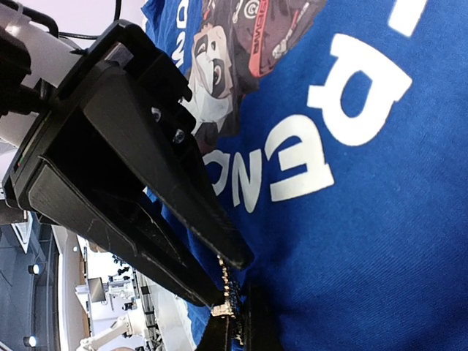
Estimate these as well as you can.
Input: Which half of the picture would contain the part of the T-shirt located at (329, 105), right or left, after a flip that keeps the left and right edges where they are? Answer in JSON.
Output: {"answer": "right"}
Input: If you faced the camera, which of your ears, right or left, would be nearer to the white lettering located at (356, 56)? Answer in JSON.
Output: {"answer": "left"}
